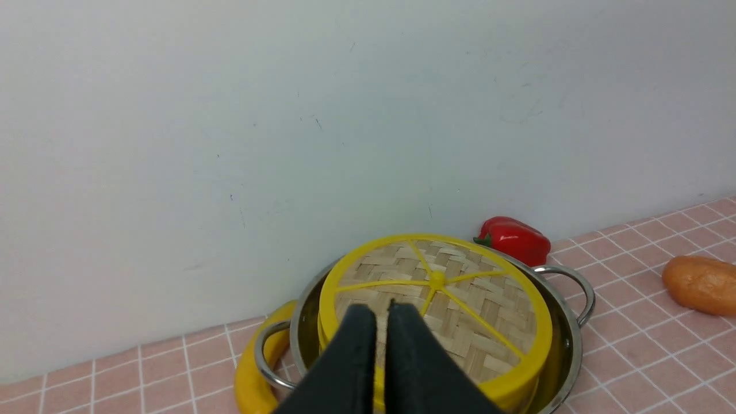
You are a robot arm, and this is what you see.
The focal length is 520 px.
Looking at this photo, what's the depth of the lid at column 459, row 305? The range from the camera to the lid at column 459, row 305 is 46.7 cm.
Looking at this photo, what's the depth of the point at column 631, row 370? The range from the camera to the point at column 631, row 370 is 54.3 cm.
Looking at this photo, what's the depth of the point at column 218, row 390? The range from the camera to the point at column 218, row 390 is 52.1 cm.
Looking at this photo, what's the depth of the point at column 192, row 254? The range from the camera to the point at column 192, row 254 is 53.4 cm.
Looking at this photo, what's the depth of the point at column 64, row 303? The range from the camera to the point at column 64, row 303 is 51.2 cm.
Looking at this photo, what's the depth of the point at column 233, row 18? The range from the camera to the point at column 233, row 18 is 42.9 cm.
